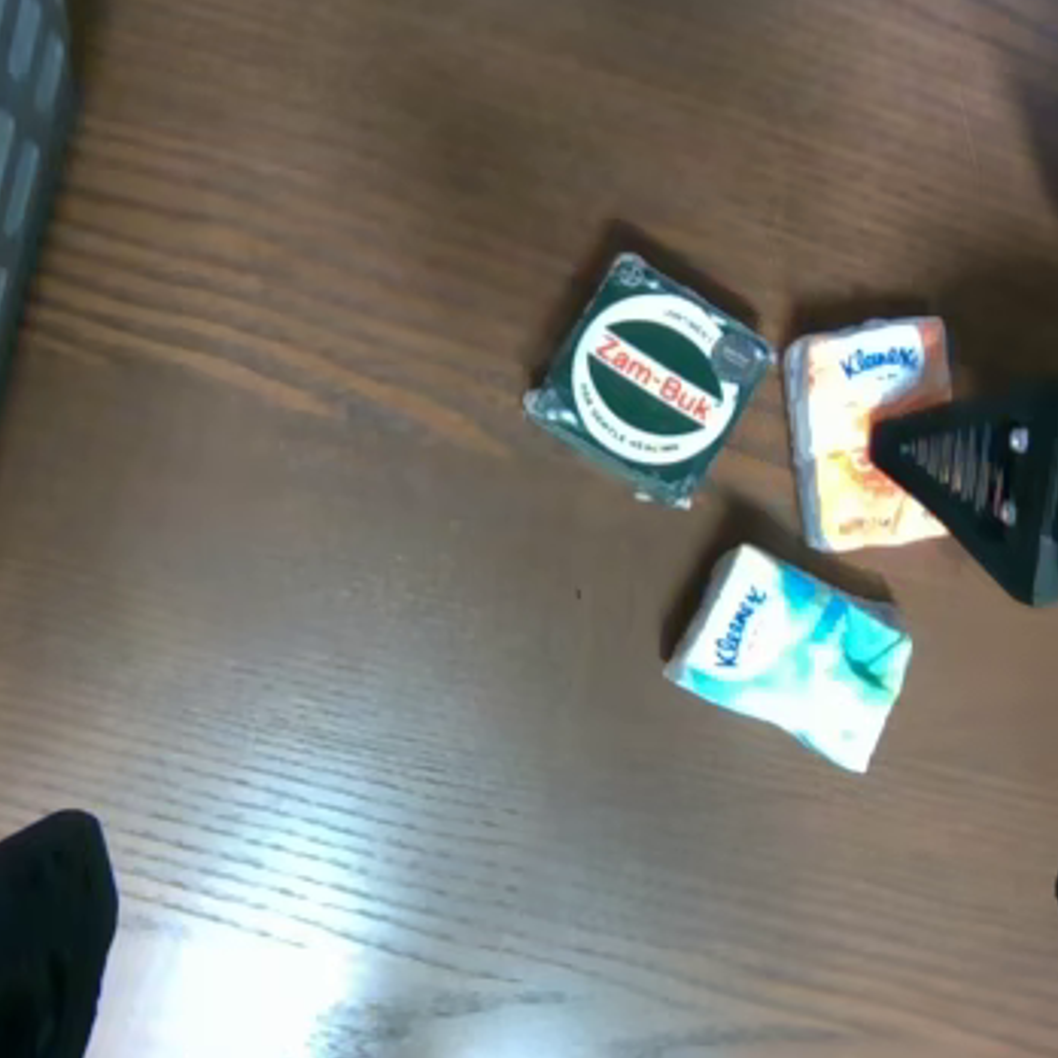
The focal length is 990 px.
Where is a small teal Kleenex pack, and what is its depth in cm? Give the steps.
Pixel: (791, 655)
Opposite edges: (704, 606), (892, 700)
Size in the image = sqrt((892 - 704)^2 + (700 - 606)^2) = 210 px
True size: about 7.2 cm
Depth = focal length * true size / size in the image = 990 * 7.2 / 210 = 33.9 cm
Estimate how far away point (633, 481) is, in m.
0.331
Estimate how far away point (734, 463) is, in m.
0.353
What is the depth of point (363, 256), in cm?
33.4
